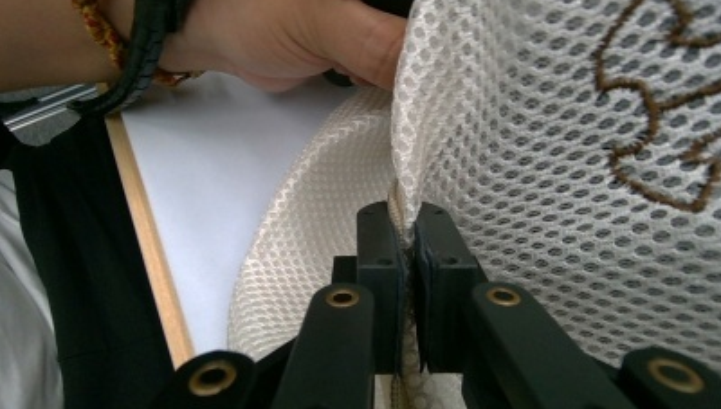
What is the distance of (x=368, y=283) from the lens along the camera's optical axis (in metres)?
0.079

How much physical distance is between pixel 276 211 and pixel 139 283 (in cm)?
14.8

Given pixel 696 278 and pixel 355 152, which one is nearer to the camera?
pixel 696 278

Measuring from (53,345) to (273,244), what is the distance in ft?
0.528

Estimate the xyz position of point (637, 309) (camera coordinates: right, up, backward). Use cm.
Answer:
(7.1, -2.7, -9.9)

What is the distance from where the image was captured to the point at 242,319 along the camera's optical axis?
15.3cm

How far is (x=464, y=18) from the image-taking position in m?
0.095

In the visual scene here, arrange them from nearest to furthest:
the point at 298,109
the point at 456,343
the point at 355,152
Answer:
the point at 456,343, the point at 355,152, the point at 298,109

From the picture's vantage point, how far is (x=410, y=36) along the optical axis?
9.4 centimetres

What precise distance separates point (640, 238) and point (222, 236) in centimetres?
16.0

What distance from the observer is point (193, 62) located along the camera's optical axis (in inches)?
7.05

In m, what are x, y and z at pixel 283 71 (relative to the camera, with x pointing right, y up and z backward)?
(-0.030, 0.052, -0.154)

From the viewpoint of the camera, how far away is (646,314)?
0.321 ft

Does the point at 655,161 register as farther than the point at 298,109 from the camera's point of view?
No

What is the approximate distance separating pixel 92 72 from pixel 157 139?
1.89 inches

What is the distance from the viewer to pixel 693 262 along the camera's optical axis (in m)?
0.090

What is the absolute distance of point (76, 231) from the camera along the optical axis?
0.262 metres

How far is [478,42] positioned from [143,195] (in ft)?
0.578

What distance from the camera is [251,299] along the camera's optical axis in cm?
15.5

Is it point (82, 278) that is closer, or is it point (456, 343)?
point (456, 343)

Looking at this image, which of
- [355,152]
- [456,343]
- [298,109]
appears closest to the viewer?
[456,343]

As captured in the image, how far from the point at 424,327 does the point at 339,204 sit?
9.0 cm

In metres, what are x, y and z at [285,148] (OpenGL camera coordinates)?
(-0.038, 0.029, -0.203)
